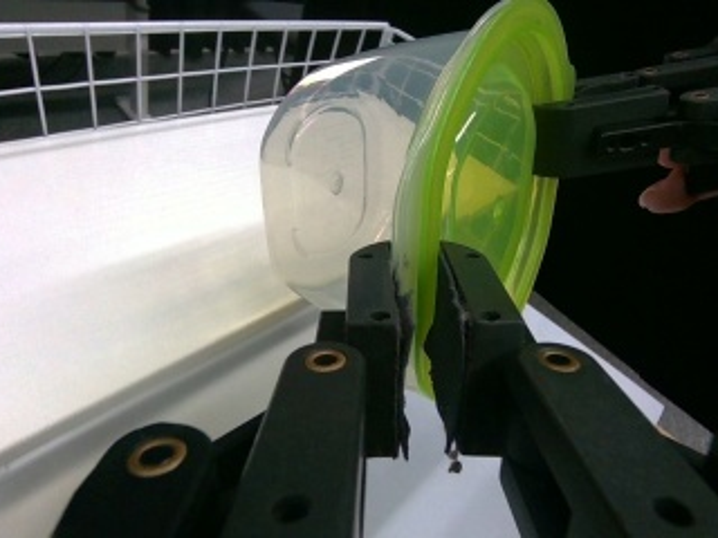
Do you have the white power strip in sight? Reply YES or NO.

NO

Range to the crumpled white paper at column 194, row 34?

I can't tell, because I don't see any crumpled white paper.

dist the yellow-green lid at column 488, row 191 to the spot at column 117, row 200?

Just about 19.1 cm.

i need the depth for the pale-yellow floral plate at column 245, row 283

The camera can't see the pale-yellow floral plate from here.

